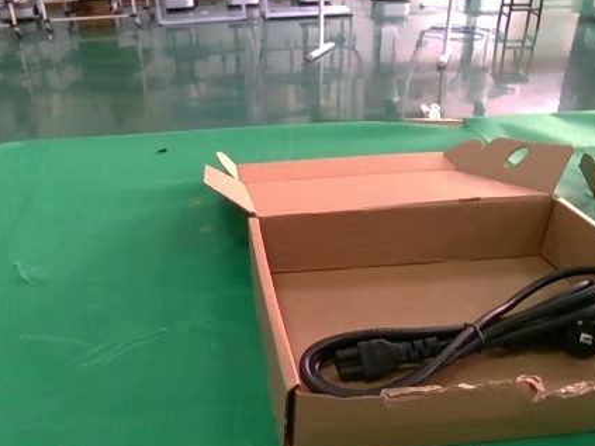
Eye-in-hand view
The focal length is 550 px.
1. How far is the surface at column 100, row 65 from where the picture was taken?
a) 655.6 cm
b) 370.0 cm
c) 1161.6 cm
b) 370.0 cm
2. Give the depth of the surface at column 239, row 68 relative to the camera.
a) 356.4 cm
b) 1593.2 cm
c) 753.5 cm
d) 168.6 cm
a) 356.4 cm
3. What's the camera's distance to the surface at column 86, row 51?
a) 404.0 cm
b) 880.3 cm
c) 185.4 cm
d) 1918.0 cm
a) 404.0 cm
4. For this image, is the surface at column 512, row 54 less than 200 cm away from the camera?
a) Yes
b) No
b) No
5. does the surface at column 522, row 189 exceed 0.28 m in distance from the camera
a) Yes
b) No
a) Yes
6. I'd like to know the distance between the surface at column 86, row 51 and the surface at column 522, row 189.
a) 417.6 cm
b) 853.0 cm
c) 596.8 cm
a) 417.6 cm
